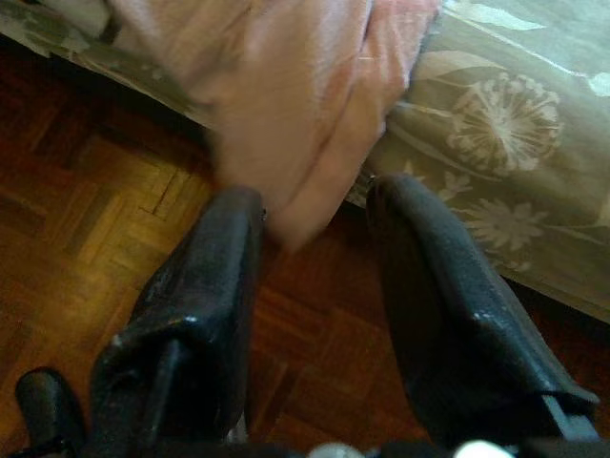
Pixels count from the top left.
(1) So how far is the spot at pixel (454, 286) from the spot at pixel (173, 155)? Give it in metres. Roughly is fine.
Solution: The distance of the spot at pixel (454, 286) from the spot at pixel (173, 155) is about 0.69 metres.
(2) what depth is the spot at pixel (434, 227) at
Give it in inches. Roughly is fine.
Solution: The distance between the lens and the spot at pixel (434, 227) is 3 inches.
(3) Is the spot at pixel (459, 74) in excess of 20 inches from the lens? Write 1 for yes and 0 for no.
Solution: 0
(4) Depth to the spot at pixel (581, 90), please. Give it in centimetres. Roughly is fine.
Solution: In camera coordinates, the spot at pixel (581, 90) has a depth of 32 centimetres.
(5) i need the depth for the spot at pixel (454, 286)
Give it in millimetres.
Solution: The distance between the lens and the spot at pixel (454, 286) is 60 millimetres.
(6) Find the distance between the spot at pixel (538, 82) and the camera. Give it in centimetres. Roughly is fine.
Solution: The spot at pixel (538, 82) is at a depth of 32 centimetres.
